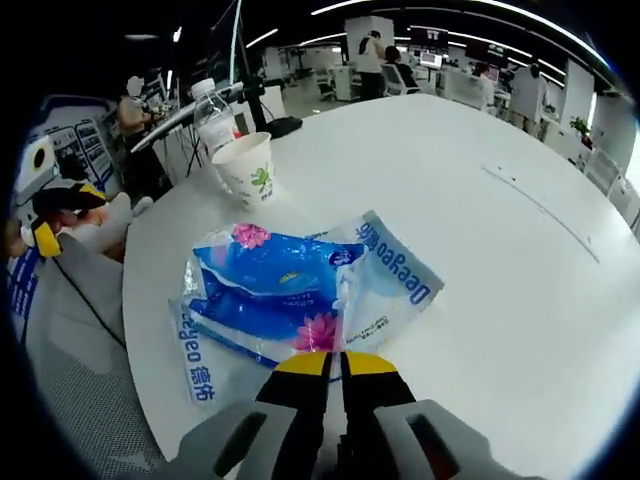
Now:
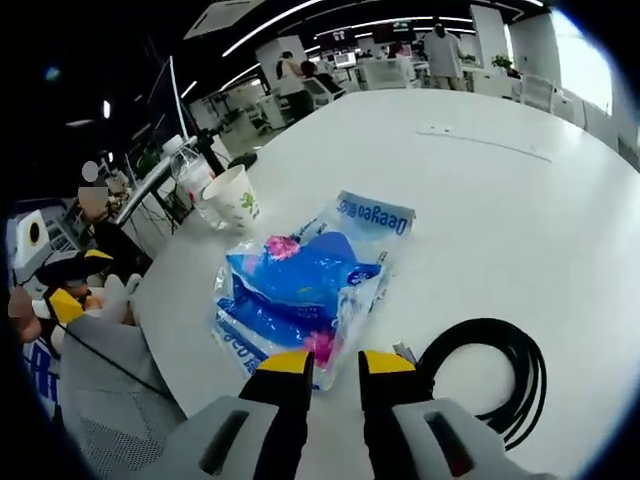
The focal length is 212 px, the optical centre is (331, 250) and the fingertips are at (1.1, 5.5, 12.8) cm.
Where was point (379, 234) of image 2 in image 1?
[392, 289]
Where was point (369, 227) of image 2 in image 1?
[384, 274]
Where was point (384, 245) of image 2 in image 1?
[390, 308]
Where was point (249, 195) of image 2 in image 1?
[264, 172]
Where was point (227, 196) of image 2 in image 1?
[237, 168]
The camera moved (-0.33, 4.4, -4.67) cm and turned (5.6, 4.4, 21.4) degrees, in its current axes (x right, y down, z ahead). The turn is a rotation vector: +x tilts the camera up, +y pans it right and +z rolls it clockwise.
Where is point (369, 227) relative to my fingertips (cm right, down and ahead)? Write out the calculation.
Same point in image 1: (384, 274)
Lens distortion: small
With the camera's turn undone = (384, 274) rotated by (-5.6, -4.4, -21.4) degrees = (377, 276)
Shift in y = 276 - 227 = 49 px
Pixels from centre = 276 - 250 = 26 px
Depth = (focal length * move down - pixels from centre * move ahead) / shift = (212 * 4.4 - 26 * (-4.67)) / 49 = (932.8 - (-121.42)) / 49 = 1054.22 / 49 = 21.5 cm
Right of the camera = (x - centre x) * depth / focal length = (369 - 331) * 21.5 / 212 = 3.9 cm
Down from the camera = (y - centre y) * depth / focal length = (227 - 250) * 21.5 / 212 = -2.3 cm
Offset = (right, down, depth) - fingertips = (3.9, -2.3, 21.5) - (1.1, 5.5, 12.8) = (2.8, -7.8, 8.7) cm
Between the fingers? no
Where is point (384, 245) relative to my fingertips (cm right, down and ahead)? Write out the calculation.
Same point in image 1: (390, 308)
Lens distortion: small
With the camera's turn undone = (390, 308) rotated by (-5.6, -4.4, -21.4) degrees = (395, 306)
Shift in y = 306 - 245 = 61 px
Pixels from centre = 306 - 250 = 56 px
Depth = (focal length * move down - pixels from centre * move ahead) / shift = (212 * 4.4 - 56 * (-4.67)) / 61 = (932.8 - (-261.52)) / 61 = 1194.32 / 61 = 19.6 cm
Right of the camera ≈ 5.1 cm
Down from the camera ≈ -0.5 cm
Offset = (right, down, depth) - fingertips = (5.1, -0.5, 19.6) - (1.1, 5.5, 12.8) = (4.0, -6.0, 6.8) cm
Between the fingers? no
